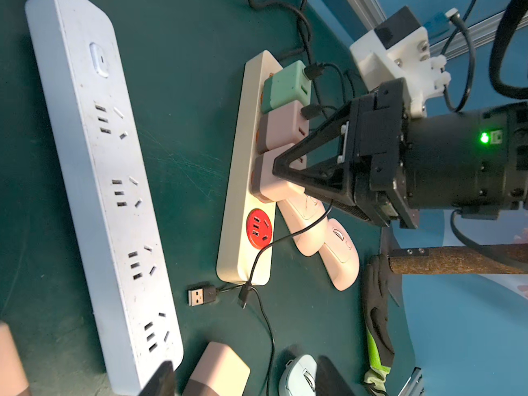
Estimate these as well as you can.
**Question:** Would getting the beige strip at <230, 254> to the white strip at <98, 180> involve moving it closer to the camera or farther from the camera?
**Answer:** closer

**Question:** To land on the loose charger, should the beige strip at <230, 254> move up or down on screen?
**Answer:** down

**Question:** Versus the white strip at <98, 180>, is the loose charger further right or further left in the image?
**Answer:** right

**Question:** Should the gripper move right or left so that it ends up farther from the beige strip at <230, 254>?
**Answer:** right

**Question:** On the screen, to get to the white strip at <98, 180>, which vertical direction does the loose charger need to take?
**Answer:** up

